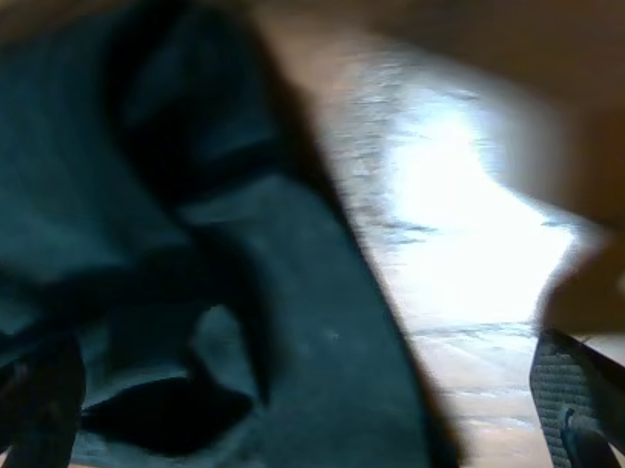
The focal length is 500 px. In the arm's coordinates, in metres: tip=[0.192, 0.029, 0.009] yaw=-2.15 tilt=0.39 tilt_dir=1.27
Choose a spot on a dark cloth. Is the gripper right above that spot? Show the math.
Dark cloth: pixel (79, 195)
Going straight down, the gripper lands at: (339, 300)
Error right in the image ≈ -0.052 m
Error up in the image ≈ 0.026 m
Image right, in the arm's axes = (cos(yaw), sin(yaw)) = (cos(-2.15), sin(-2.15)) = (-0.547, -0.837)
Image up, in the arm's axes = (-sin(yaw), cos(yaw)) = (0.837, -0.547)
Move = error right · image right + error up · image up = -0.052 · (-0.547, -0.837) + 0.026 · (0.837, -0.547) = (0.050, 0.029) m
Goal = tip + move = (0.192, 0.029) + (0.050, 0.029) = (0.242, 0.058) m
Distance to move = √(0.050² + 0.029²) = 0.058 m
Lined up (within 0.02 m)? 0.058 ≥ 0.02, so no
